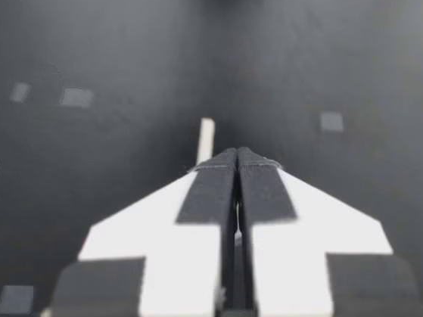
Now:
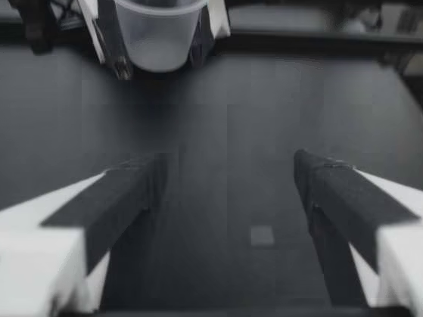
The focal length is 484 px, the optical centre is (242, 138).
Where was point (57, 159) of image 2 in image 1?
[145, 25]
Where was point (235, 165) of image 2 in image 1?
[312, 48]
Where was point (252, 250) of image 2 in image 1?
[322, 131]
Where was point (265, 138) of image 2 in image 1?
[343, 25]
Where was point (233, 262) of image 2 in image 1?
[304, 139]
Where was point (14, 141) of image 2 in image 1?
[105, 4]
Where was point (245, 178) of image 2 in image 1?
[320, 63]
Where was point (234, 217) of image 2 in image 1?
[308, 98]
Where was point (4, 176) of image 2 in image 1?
[98, 37]
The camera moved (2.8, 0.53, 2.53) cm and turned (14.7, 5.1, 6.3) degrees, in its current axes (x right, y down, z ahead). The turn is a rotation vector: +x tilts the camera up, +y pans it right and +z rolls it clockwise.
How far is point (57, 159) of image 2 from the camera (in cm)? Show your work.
Same point in image 1: (145, 25)
Lens distortion: small
Without the rotation = (145, 25) rotated by (-14.7, -5.1, -6.3) degrees = (97, 164)
Shift in x = 97 - 57 = 40 px
Pixels from centre = 97 - 242 = -145 px
Depth = (focal length * move right - pixels from centre * move ahead) / shift = (484 * 2.8 - (-145) * 2.53) / 40 = (1355.2 - (-366.85)) / 40 = 1722.05 / 40 = 43.1 cm
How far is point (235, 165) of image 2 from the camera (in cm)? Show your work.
Same point in image 1: (312, 48)
Lens distortion: small
Without the rotation = (312, 48) rotated by (-14.7, -5.1, -6.3) degrees = (264, 169)
Shift in x = 264 - 235 = 29 px
Pixels from centre = 264 - 242 = 22 px
Depth = (focal length * move right - pixels from centre * move ahead) / shift = (484 * 2.8 - 22 * 2.53) / 29 = (1355.2 - 55.66) / 29 = 1299.54 / 29 = 44.8 cm
